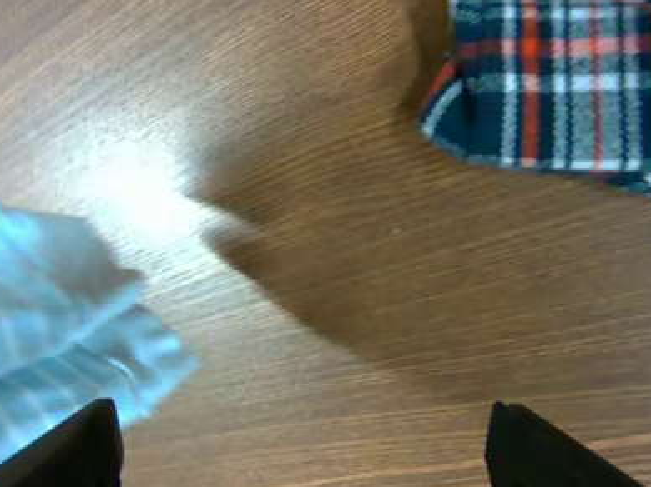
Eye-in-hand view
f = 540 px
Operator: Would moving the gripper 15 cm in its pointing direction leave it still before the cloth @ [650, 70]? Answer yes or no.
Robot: No.
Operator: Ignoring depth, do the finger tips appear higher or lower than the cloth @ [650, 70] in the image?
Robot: Lower.
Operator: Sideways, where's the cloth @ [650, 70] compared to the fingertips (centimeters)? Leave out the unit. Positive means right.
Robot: +10.1
